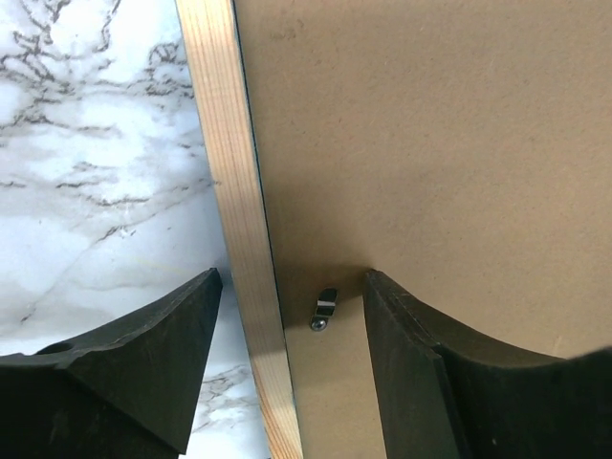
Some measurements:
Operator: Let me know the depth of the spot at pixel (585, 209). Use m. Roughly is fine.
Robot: ~0.16 m
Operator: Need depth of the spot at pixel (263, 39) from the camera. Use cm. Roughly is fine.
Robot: ~12 cm
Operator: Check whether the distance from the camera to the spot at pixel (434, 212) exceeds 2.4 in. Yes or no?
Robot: yes
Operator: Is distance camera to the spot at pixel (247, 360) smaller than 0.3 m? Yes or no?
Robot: yes
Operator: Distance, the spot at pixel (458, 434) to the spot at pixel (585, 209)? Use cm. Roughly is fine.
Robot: ~14 cm
